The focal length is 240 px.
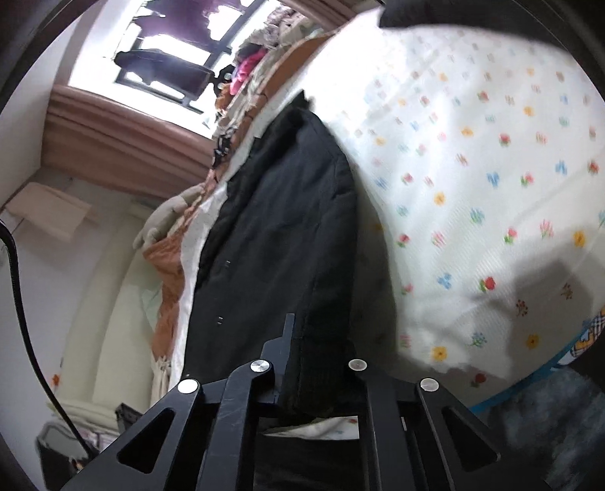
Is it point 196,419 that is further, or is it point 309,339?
point 309,339

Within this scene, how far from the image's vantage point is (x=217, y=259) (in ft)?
1.49

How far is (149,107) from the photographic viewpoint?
5.782 ft

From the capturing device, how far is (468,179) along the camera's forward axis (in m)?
0.09

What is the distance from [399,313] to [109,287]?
1.73 metres

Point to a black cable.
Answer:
[24, 326]

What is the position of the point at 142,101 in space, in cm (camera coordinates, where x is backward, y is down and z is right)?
(-171.8, -157.4, -170.0)

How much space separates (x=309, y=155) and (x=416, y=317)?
0.20m

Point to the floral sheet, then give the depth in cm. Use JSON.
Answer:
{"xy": [474, 170], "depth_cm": 8.7}

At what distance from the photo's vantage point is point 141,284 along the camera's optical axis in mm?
1280

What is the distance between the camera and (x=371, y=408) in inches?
2.15

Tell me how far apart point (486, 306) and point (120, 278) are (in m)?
1.79

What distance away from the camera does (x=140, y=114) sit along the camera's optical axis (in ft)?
3.89

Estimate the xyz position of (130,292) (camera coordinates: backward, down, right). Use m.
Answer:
(-1.216, 0.288, -1.131)

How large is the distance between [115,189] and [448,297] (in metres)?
2.30

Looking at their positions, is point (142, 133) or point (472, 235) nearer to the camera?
point (472, 235)

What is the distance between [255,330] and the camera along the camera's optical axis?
7.44 inches

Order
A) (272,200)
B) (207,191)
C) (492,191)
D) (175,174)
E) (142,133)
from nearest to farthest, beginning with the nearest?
1. (492,191)
2. (272,200)
3. (207,191)
4. (142,133)
5. (175,174)

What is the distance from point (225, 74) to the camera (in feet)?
5.38
